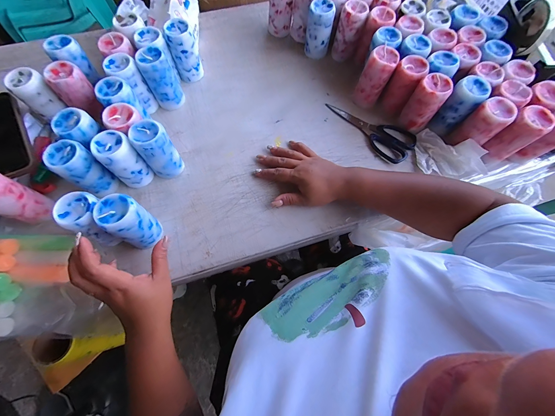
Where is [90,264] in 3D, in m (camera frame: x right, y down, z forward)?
(-0.209, 0.063, 0.271)

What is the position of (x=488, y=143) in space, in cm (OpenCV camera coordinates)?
(37.5, -11.5, 43.1)

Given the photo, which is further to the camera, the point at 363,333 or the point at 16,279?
the point at 16,279

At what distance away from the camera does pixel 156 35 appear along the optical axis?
42.7 centimetres

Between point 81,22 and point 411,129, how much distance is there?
1389 mm

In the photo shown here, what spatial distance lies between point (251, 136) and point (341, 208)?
0.216 m

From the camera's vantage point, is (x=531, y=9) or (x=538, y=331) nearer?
(x=538, y=331)

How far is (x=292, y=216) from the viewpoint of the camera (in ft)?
1.331

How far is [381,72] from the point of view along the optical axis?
16.59 inches

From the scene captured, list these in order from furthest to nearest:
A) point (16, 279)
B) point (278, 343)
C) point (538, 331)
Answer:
point (16, 279) → point (278, 343) → point (538, 331)

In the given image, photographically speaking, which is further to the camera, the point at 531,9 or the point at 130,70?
the point at 531,9

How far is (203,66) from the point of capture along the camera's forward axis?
520 millimetres

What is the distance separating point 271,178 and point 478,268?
11.58 inches

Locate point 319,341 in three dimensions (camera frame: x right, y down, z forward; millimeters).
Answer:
(39, 124, 225)

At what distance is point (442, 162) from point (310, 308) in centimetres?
37.4

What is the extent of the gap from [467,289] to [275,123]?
399 millimetres

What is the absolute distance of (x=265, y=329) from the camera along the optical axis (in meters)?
0.255

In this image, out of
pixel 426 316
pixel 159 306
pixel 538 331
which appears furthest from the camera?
pixel 159 306

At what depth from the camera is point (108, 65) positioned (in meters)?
0.396

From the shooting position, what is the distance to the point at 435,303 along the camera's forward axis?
211 mm

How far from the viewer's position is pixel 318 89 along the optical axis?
1.671 feet

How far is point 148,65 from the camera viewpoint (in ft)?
1.285

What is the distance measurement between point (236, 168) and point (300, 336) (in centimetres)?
29.8
